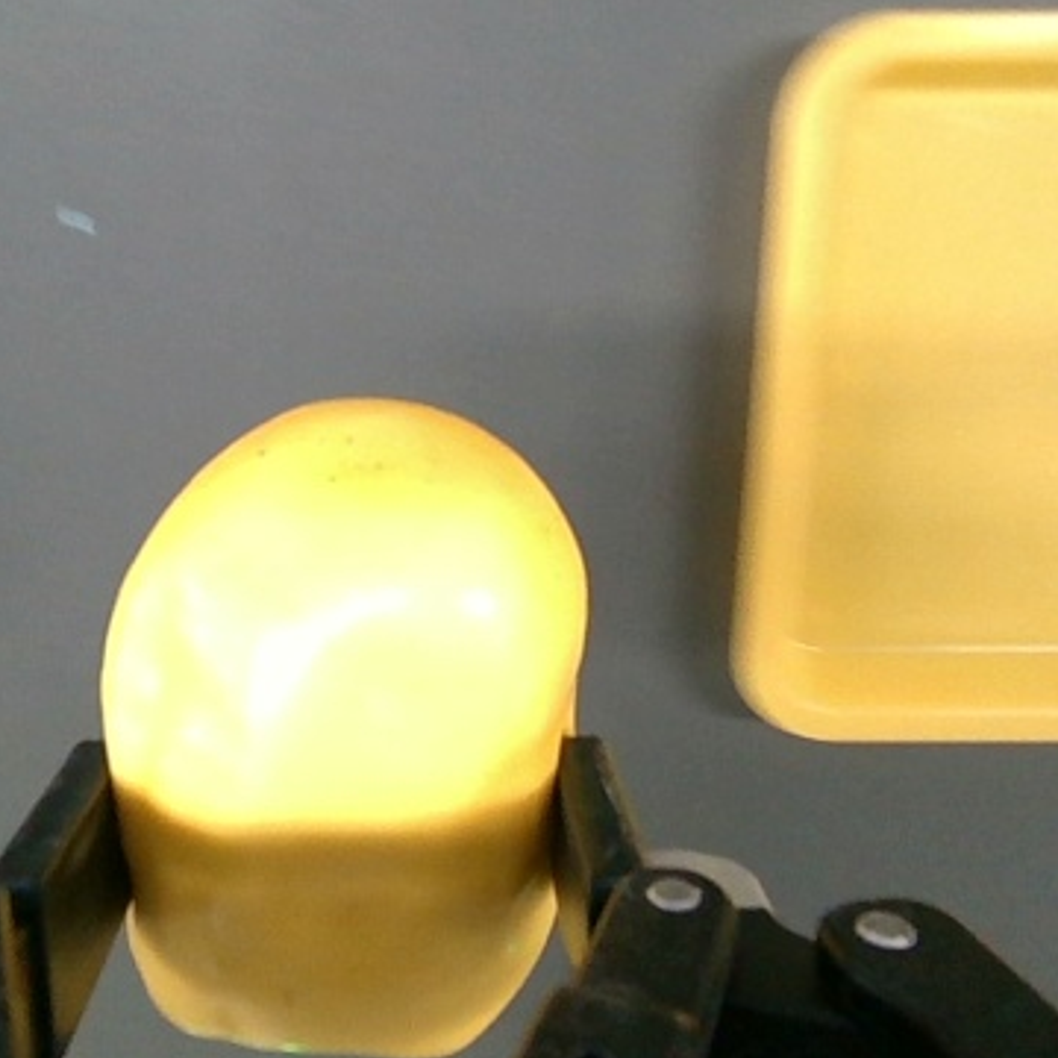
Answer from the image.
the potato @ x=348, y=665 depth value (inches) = 5.5
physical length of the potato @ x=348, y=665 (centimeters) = 8.9
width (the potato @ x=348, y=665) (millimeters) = 61
